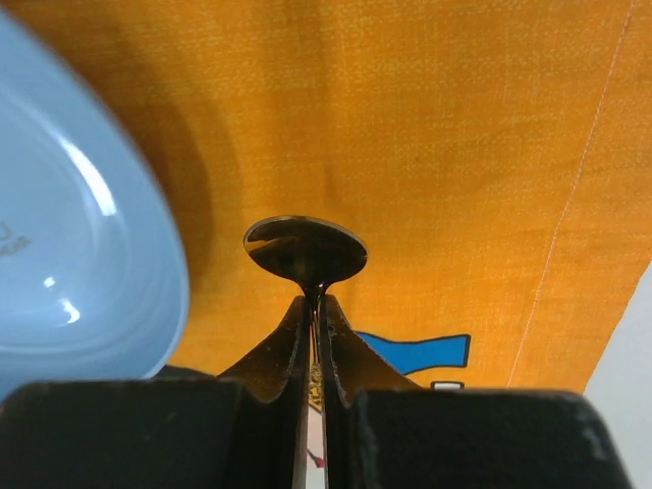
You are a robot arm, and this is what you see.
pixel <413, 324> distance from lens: 7.5 in
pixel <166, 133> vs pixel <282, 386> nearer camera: pixel <282, 386>
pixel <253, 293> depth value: 7.1 in
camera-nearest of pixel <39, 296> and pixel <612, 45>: pixel <612, 45>
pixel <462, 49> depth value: 4.6 in
